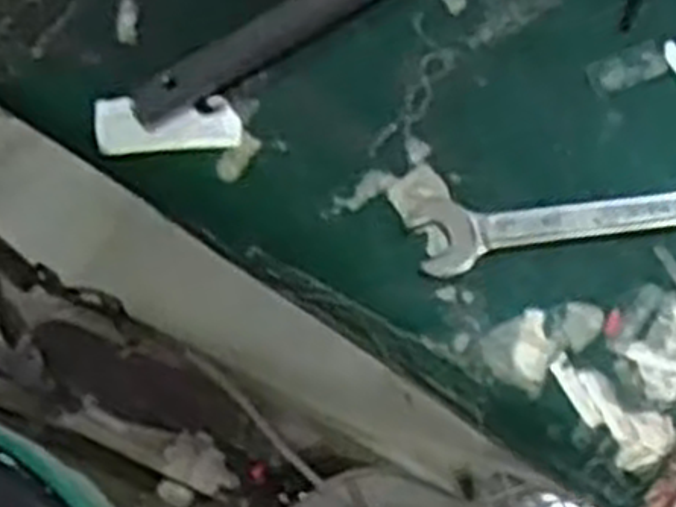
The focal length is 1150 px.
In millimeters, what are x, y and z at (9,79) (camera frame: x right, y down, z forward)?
(-156, -84, 607)

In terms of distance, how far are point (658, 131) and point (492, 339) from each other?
0.427 ft

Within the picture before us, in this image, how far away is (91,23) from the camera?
611mm

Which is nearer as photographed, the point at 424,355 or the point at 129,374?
the point at 424,355

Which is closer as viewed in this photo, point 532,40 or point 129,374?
point 532,40

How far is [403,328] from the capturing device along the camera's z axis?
528 millimetres

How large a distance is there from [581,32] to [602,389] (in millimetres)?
182

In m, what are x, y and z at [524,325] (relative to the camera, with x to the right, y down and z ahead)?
(0.085, 0.033, 0.517)

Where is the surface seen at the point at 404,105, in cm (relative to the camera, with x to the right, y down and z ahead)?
(3.3, -7.2, 56.6)

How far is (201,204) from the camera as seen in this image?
22.52 inches

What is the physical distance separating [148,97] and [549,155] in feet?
0.645

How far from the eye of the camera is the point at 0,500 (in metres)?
0.516

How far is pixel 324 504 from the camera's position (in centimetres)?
119.9

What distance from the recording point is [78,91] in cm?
59.8

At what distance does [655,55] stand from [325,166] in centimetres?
16.9

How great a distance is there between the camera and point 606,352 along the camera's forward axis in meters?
0.505

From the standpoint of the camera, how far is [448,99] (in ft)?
1.851

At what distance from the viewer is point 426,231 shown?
53.7 cm

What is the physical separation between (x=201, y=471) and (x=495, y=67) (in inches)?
28.89

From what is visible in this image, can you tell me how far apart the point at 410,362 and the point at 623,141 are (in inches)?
5.76
